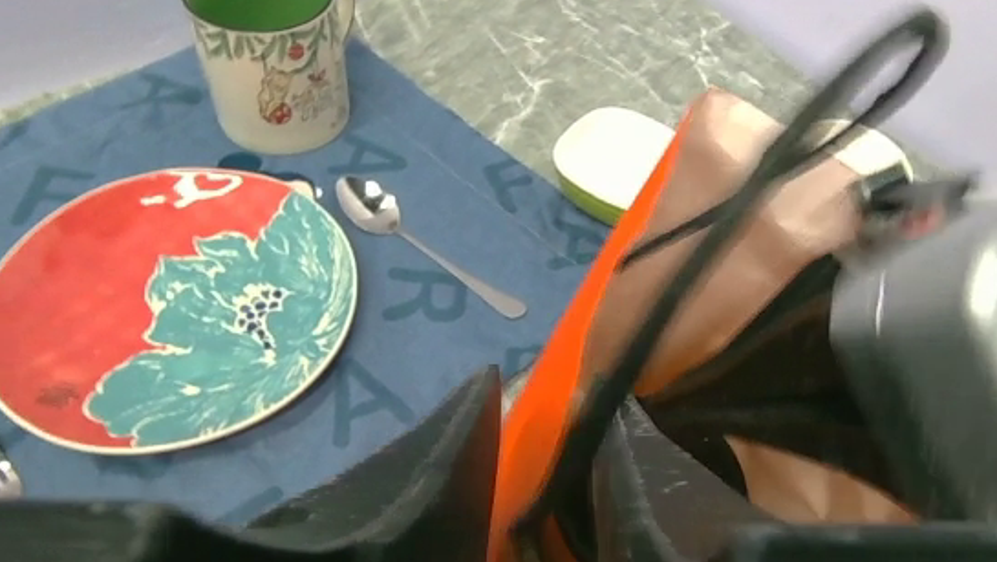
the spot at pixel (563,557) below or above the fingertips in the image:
below
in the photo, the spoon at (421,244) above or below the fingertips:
above
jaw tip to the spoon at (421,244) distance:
15.4 inches
